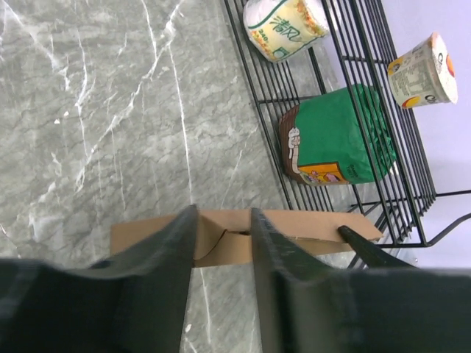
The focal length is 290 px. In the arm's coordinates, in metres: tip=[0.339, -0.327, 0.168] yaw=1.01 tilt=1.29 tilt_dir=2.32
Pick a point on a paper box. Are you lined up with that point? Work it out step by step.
Paper box: at (223, 238)
Where the gripper would land if lowered straight down: (213, 214)
Error right in the image ~ 0.006 m
Error up in the image ~ -0.013 m
Image right, in the arm's axes = (cos(yaw), sin(yaw)) = (cos(1.01), sin(1.01)) = (0.532, 0.847)
Image up, in the arm's axes = (-sin(yaw), cos(yaw)) = (-0.847, 0.532)
Move = error right * image right + error up * image up = 0.006 * (0.532, 0.847) + (-0.013) * (-0.847, 0.532) = (0.014, -0.002) m
New position = tip + move = (0.339, -0.327) + (0.014, -0.002) = (0.353, -0.329) m
Distance to move = sqrt(0.014**2 + (-0.002)**2) = 0.014 m
Lined up (within 0.02 m)? 0.014 < 0.02, so yes
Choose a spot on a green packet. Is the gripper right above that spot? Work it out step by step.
Green packet: at (322, 145)
Where the gripper would land if lowered straight down: (213, 214)
Error right in the image ~ 0.199 m
Error up in the image ~ 0.118 m
Image right, in the arm's axes = (cos(yaw), sin(yaw)) = (cos(1.01), sin(1.01)) = (0.532, 0.847)
Image up, in the arm's axes = (-sin(yaw), cos(yaw)) = (-0.847, 0.532)
Move = error right * image right + error up * image up = 0.199 * (0.532, 0.847) + 0.118 * (-0.847, 0.532) = (0.006, 0.231) m
New position = tip + move = (0.339, -0.327) + (0.006, 0.231) = (0.345, -0.096) m
Distance to move = sqrt(0.006**2 + 0.231**2) = 0.231 m
Lined up (within 0.02 m)? 0.231 >= 0.02, so no
